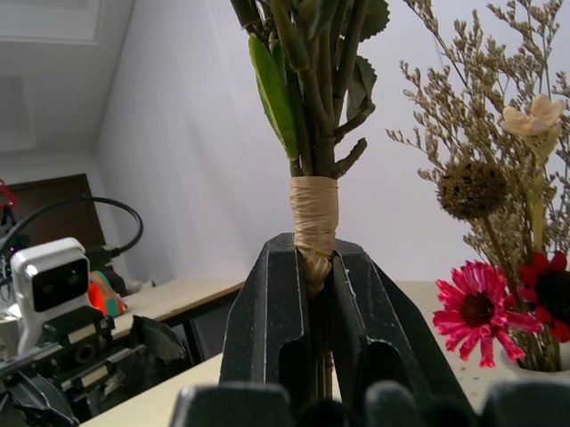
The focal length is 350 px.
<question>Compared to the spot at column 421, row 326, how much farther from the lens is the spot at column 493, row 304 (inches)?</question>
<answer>5.9</answer>
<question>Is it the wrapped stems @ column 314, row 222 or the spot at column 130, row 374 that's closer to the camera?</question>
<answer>wrapped stems @ column 314, row 222</answer>
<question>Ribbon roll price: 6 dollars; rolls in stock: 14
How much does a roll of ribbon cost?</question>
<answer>A roll of ribbon costs 6 dollars.</answer>
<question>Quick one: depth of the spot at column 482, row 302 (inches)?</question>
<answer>8.6</answer>
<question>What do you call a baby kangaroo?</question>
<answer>A joey</answer>
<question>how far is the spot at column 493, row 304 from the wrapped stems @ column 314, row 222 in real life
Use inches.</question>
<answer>7.4</answer>
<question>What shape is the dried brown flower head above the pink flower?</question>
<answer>Round, like a ball</answer>
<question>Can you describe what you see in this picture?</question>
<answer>My dark gripper is holding a bundle of green stems bound with a tan wrap, with dried and colorful flowers on the right, another robotic device on the left, and a pale wall behind.</answer>
